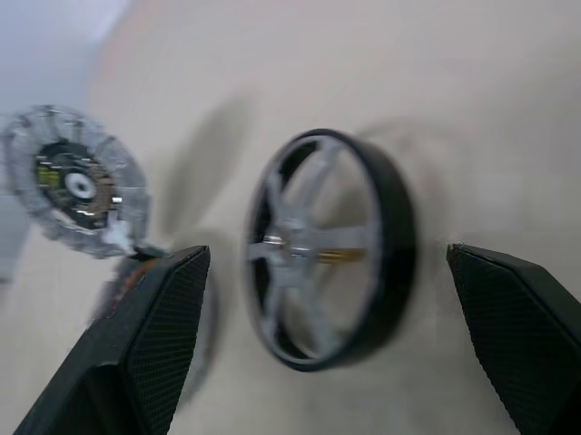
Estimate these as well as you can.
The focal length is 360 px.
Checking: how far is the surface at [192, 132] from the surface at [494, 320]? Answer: 9.1 in
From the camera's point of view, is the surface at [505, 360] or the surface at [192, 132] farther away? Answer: the surface at [192, 132]
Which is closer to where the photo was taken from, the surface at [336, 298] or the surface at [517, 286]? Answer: the surface at [517, 286]
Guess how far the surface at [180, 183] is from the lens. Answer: 9.9 in
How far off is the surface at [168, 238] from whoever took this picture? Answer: 9.5 in
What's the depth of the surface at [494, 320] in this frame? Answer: 3.1 in
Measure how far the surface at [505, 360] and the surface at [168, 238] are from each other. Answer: 8.2 in
